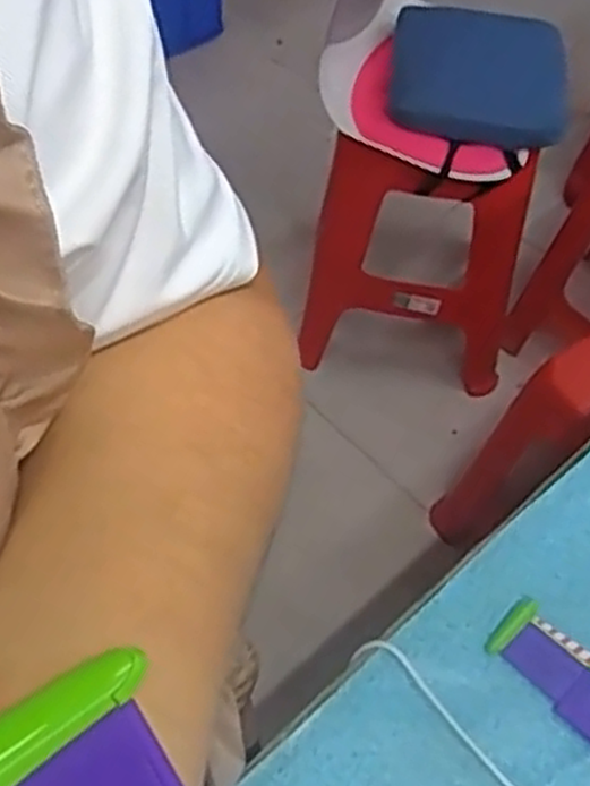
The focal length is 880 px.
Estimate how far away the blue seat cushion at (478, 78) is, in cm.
123.1
